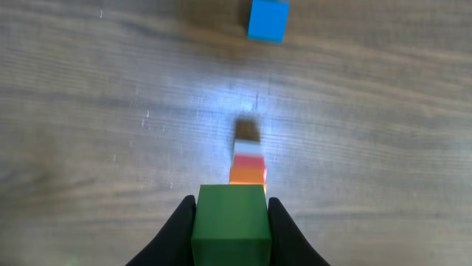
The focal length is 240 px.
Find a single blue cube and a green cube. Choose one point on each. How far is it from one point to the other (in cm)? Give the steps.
Single blue cube: at (267, 21), depth: about 17.3 cm
Green cube: at (230, 221), depth: about 7.8 cm
Offset in the image plane: about 11.3 cm
Depth offset = 17.3 - 7.8 = 9.5 cm
Straight-line distance = sqrt(offset in the image plane^2 + depth offset^2) = sqrt(11.3^2 + 9.5^2) = 14.8 cm
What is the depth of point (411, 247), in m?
0.286
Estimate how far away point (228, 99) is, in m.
0.220
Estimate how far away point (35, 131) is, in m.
0.233
